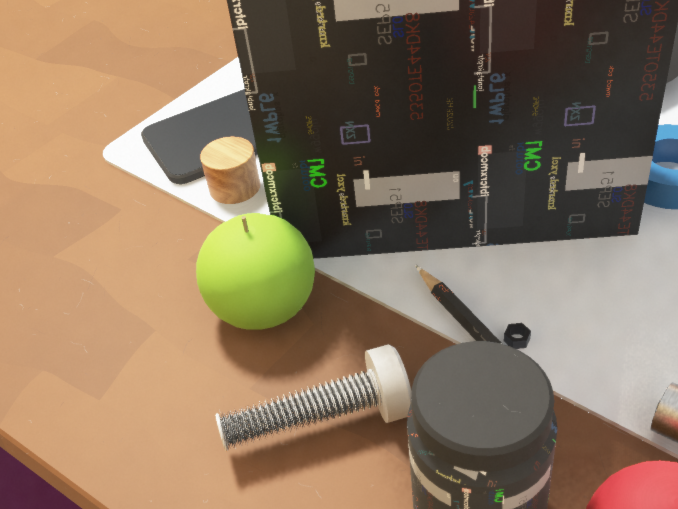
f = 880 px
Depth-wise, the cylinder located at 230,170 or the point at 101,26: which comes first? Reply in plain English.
Of the cylinder located at 230,170 and the point at 101,26, the shallower in depth is the cylinder located at 230,170.

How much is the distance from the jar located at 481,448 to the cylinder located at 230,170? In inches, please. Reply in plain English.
The distance from the jar located at 481,448 to the cylinder located at 230,170 is 11.8 inches.

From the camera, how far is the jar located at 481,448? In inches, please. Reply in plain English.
The camera's distance to the jar located at 481,448 comes out to 13.0 inches.

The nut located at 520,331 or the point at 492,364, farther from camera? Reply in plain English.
Of the nut located at 520,331 and the point at 492,364, the one sitting further away is the nut located at 520,331.

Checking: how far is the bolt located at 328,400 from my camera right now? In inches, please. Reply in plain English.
Seen from the camera, the bolt located at 328,400 lies at a depth of 17.3 inches.

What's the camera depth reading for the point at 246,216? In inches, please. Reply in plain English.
The camera is separated from the point at 246,216 by 19.4 inches.

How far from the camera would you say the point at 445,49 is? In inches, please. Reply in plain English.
The estimated depth of the point at 445,49 from the camera is 17.5 inches.

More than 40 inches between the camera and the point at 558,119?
nope

